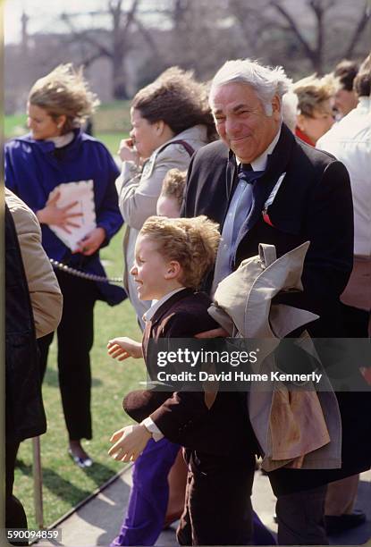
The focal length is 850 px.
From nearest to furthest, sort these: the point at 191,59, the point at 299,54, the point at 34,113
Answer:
the point at 34,113 → the point at 299,54 → the point at 191,59

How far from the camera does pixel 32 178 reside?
4289mm

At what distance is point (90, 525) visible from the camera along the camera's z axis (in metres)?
3.74

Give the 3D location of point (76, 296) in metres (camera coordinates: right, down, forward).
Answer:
(-0.57, 0.12, 4.42)

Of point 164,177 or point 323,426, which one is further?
point 164,177

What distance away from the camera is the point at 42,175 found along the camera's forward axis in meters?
4.33

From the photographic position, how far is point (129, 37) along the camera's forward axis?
1541 cm

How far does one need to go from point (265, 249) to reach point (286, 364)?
1.19 feet

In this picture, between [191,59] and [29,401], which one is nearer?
[29,401]

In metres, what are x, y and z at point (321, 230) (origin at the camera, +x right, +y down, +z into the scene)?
(0.40, -0.13, 2.51)

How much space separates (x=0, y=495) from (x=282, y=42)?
1343cm

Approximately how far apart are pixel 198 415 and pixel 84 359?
2236 mm

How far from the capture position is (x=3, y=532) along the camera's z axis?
2.60 m

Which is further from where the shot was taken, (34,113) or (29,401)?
(34,113)

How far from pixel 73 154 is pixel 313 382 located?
2.30 m

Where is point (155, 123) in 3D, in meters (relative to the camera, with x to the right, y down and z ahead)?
(-0.13, -0.63, 3.56)

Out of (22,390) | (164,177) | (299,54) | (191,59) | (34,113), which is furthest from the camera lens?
(191,59)

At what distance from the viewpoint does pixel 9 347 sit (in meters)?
2.30

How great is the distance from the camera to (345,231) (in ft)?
8.36

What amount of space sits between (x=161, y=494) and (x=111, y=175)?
1.85 m

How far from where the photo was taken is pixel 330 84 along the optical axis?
470 centimetres

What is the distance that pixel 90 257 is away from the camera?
14.7 ft

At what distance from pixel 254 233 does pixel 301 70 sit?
32.4 feet
